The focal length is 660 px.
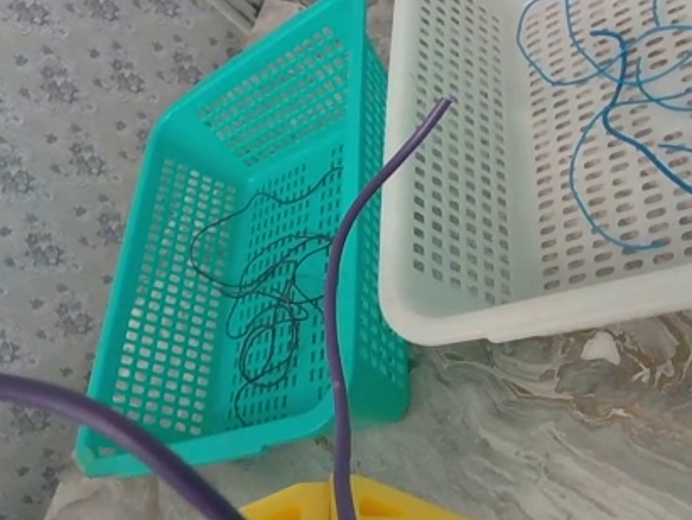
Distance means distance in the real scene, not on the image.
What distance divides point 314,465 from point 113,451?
14.8cm

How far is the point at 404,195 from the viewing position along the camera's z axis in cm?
37.1

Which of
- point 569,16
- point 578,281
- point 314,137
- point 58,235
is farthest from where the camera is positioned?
point 58,235

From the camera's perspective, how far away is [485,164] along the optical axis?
430mm

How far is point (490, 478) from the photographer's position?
1.237ft

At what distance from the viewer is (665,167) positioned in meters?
0.362

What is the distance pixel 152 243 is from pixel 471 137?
0.974ft

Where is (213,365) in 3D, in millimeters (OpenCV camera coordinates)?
(-115, 91, 566)

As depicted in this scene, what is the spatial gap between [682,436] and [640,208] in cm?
12.8

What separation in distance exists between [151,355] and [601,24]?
1.373 ft

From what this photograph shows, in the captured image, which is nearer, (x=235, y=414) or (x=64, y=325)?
(x=235, y=414)

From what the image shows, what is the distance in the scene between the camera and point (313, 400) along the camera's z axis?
48.6 cm

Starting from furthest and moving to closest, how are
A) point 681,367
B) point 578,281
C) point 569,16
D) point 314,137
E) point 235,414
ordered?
1. point 314,137
2. point 235,414
3. point 569,16
4. point 578,281
5. point 681,367

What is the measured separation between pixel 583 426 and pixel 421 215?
0.143 m

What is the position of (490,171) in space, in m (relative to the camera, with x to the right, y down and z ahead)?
(0.093, -0.057, 0.431)

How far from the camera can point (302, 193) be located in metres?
0.603

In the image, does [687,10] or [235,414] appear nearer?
[687,10]

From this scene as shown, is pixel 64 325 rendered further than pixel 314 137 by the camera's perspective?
Yes

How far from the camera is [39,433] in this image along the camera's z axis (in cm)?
72.2

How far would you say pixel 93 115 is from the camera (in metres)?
0.759

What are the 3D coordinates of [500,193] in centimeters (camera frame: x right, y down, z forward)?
(9.9, -4.3, 42.8)

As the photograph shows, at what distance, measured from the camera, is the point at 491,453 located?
1.256 feet

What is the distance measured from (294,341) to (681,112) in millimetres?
309
